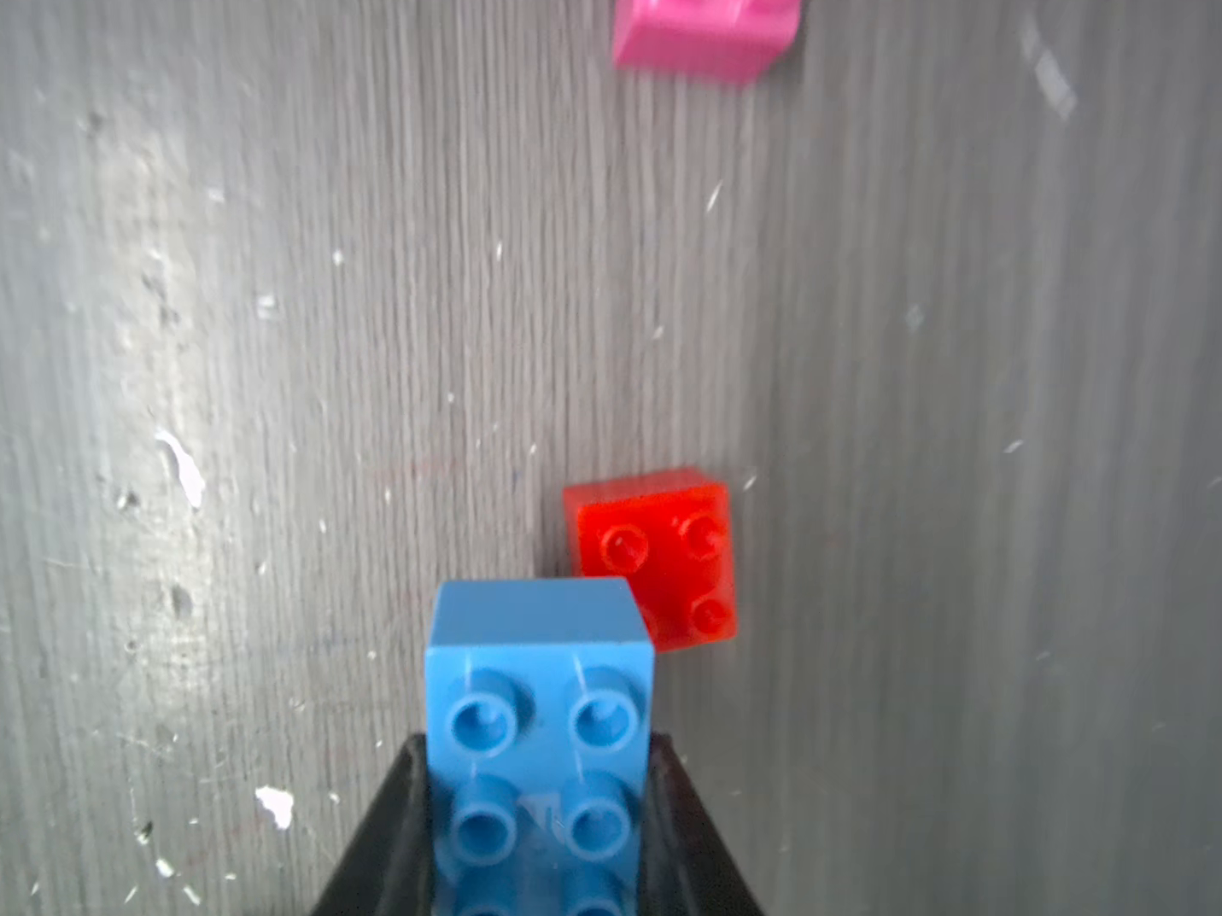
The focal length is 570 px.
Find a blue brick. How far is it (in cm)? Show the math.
Location: (540, 650)
Edge pixels: (429, 761), (646, 761)
Span in the image = 646 − 429 = 217 px
True span ≈ 2.9 cm
Distance = focal length × true span / span in the image = 570 × 2.9 / 217 = 7.6 cm
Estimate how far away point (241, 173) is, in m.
0.12
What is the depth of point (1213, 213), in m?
0.14
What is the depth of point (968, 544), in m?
0.14
